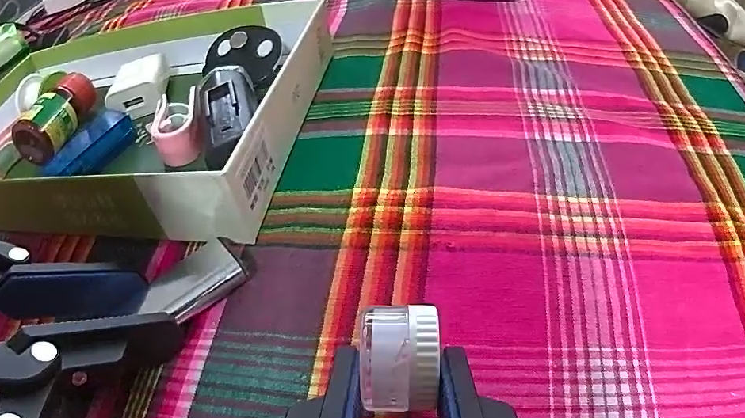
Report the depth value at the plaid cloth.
Close to 7.2 inches.
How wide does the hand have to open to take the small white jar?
About 0.7 inches.
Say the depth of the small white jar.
Roughly 4.3 inches from the viewpoint.
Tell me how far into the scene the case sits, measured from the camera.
Looks like 6.1 inches.
